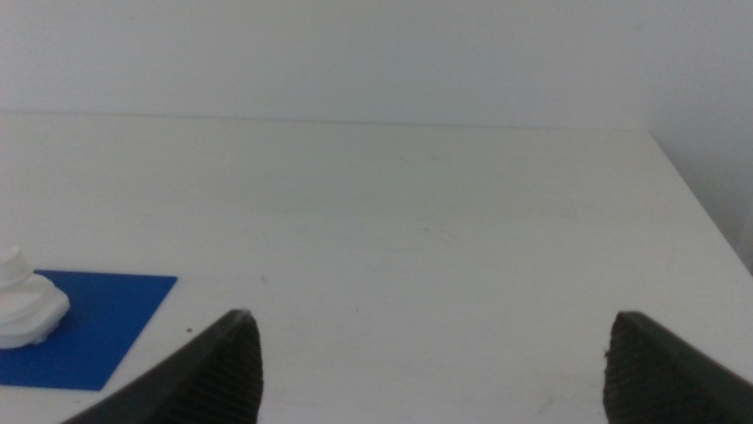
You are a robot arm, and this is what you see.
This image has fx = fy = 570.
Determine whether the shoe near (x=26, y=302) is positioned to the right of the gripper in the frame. No.
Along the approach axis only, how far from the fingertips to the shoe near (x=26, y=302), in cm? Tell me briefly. Around 18.6 cm forward.
